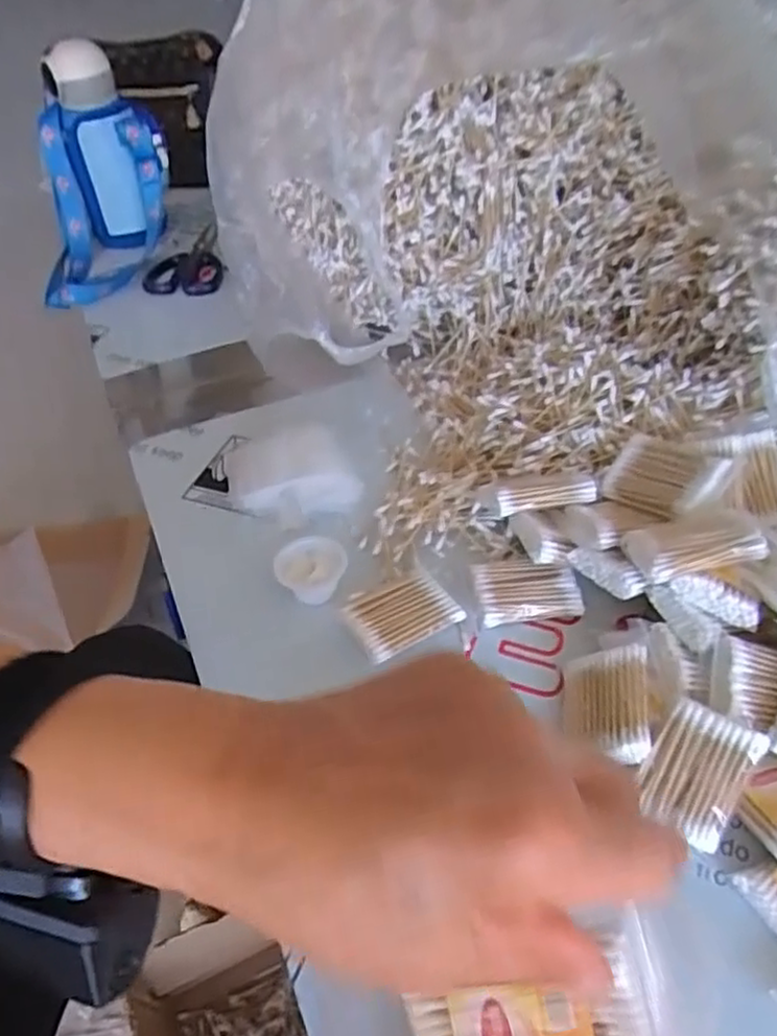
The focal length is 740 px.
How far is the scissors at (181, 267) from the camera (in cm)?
93.6
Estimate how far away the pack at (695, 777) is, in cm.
43.9
